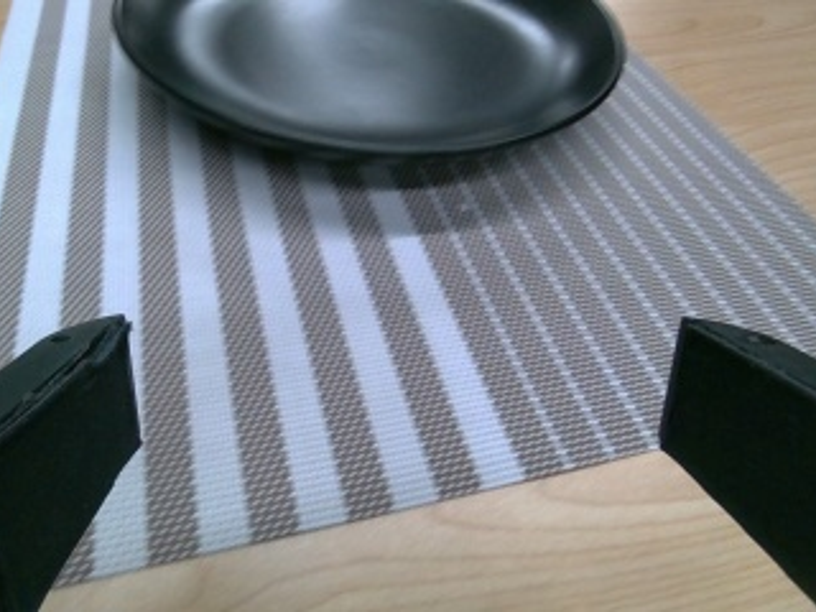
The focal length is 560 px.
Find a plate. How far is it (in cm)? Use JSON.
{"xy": [371, 65], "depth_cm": 25.4}
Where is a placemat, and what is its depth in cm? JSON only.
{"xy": [345, 345], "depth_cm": 16.0}
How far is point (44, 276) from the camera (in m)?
0.17
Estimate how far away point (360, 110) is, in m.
0.23
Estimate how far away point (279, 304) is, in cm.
16.8
